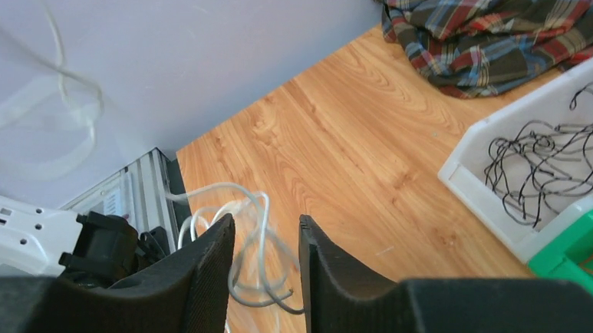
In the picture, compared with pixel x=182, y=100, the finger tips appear lower.
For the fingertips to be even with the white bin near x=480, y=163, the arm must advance 165 mm.
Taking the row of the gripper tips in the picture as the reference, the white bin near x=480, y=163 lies above it.
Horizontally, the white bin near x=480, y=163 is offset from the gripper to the right.
